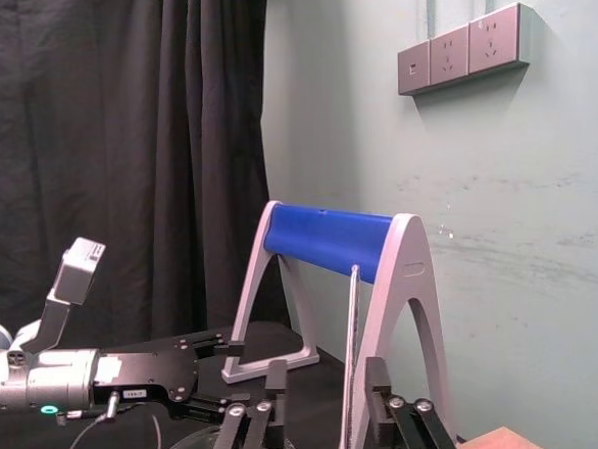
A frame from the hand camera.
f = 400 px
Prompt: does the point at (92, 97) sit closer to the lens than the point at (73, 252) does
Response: no

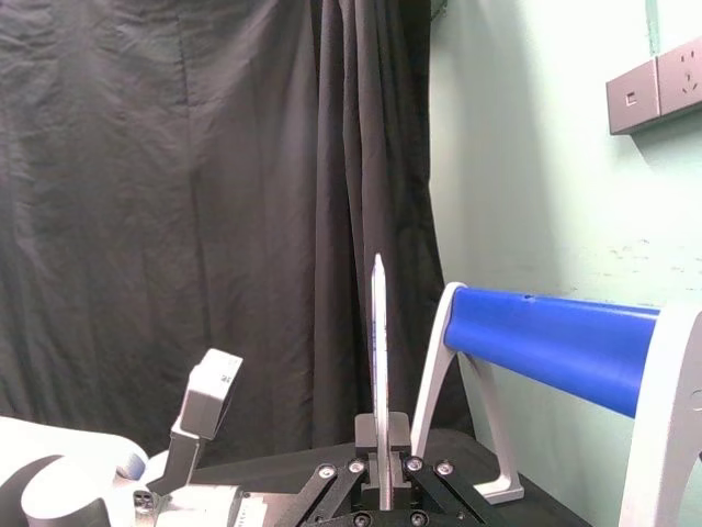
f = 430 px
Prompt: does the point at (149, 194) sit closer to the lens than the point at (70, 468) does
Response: no

